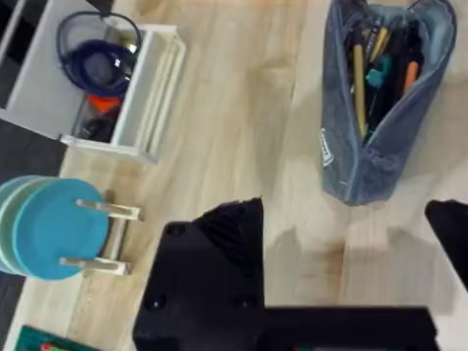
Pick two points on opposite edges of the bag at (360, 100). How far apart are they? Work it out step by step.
Actual size ≈ 10.2 cm
Edges: (322, 99), (430, 103)
Size in the image = sqrt((430 - 322)^2 + (103 - 99)^2) = 108 px
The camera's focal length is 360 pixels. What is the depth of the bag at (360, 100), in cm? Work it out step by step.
Distance from the camera = focal length * actual size / size in the image = 360 * 10.2 / 108 = 34.0 cm
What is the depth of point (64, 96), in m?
0.453
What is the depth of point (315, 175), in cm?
42.3
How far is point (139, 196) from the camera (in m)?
0.470
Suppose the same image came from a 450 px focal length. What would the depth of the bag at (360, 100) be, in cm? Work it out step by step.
Distance from the camera = focal length * actual size / size in the image = 450 * 10.2 / 108 = 42.5 cm
